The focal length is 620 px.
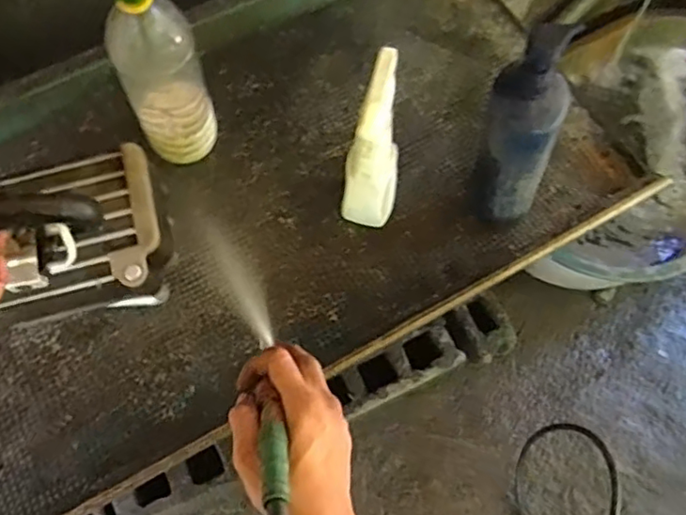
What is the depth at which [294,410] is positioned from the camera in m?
0.458

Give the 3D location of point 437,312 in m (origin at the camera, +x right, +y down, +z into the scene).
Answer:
(0.104, 0.061, 0.678)

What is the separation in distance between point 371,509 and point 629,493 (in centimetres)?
56.4

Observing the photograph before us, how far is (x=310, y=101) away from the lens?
0.850 metres

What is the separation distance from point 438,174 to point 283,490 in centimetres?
50.0

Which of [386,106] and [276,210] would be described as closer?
[386,106]

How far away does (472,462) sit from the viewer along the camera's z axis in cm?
138.5

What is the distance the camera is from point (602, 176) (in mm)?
791

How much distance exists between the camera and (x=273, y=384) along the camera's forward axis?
1.553ft

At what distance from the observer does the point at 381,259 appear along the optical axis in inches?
30.09

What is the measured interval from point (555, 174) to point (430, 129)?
172mm

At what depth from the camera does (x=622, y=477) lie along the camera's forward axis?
1357 millimetres

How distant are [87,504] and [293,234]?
0.374 m

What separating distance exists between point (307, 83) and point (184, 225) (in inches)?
10.44

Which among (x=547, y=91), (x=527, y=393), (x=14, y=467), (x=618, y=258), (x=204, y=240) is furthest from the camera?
(x=527, y=393)

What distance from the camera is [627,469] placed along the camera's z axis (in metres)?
1.355

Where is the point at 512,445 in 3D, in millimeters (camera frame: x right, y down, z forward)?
(383, 426, 1390)

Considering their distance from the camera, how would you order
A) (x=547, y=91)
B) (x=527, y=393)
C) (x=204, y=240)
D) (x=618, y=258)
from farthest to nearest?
(x=527, y=393)
(x=618, y=258)
(x=204, y=240)
(x=547, y=91)

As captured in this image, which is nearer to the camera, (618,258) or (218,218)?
(218,218)

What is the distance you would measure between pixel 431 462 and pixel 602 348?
1.606 ft

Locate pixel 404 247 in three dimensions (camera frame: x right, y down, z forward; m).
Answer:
(0.077, -0.012, 0.768)

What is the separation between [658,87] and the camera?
1.487 m

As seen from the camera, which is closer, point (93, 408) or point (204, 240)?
point (93, 408)
